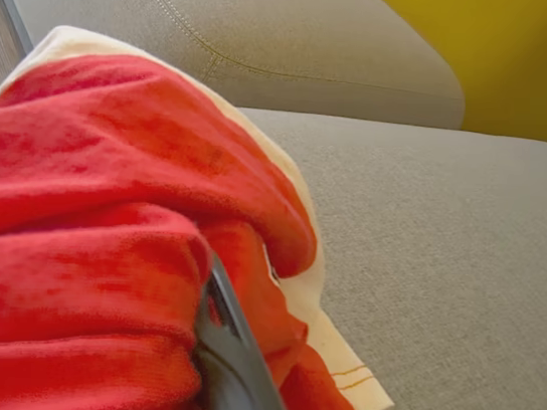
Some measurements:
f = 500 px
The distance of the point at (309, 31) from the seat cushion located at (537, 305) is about 38 cm.
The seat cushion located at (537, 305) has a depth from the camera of 35 cm.
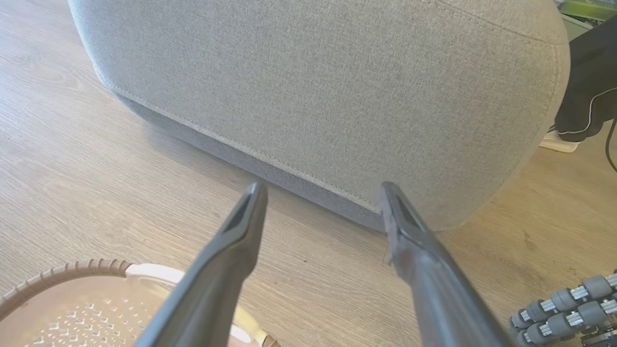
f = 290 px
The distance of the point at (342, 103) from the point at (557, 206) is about 62 cm.
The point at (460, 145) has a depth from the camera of 25 cm.
